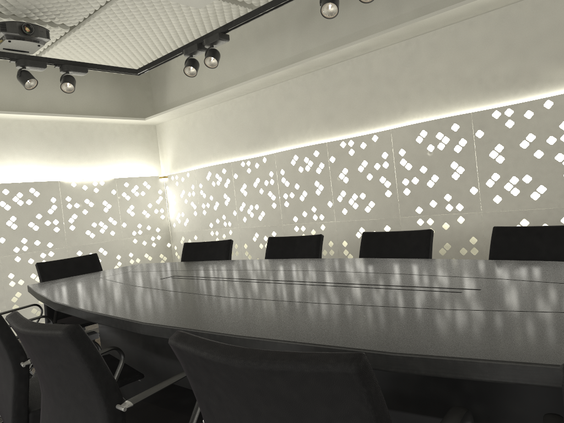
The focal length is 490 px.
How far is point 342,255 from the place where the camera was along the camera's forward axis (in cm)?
398

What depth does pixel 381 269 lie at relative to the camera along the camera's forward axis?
2.01 m

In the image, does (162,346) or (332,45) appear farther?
(332,45)

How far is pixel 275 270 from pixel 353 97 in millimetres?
2021

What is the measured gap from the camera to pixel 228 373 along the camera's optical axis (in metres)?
0.81

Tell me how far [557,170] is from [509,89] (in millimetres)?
593

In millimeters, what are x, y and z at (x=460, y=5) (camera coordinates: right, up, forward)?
(1074, 1240, 2936)

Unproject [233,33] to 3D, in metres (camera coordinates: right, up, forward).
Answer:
(-0.46, 1.72, 4.71)

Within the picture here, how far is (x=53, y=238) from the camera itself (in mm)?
4691

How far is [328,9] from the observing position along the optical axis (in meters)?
2.47

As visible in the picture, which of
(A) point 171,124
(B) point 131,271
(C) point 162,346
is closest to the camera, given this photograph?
(C) point 162,346

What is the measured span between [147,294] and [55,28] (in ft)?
9.05

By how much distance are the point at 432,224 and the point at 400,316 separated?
2.33 meters

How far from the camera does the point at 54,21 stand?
362 cm

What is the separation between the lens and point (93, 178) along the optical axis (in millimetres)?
5159

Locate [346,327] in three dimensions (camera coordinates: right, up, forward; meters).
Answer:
(0.16, -0.28, 1.19)

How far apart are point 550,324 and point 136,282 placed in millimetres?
1894

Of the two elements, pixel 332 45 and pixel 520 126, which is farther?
pixel 332 45

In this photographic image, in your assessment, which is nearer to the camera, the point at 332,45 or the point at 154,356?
the point at 154,356

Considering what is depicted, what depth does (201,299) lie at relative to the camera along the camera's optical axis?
5.85 ft

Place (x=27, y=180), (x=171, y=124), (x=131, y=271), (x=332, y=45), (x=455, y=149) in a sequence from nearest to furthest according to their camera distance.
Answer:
1. (x=131, y=271)
2. (x=455, y=149)
3. (x=332, y=45)
4. (x=27, y=180)
5. (x=171, y=124)

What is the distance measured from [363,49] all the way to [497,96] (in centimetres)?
103

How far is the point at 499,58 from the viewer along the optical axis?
3080 millimetres
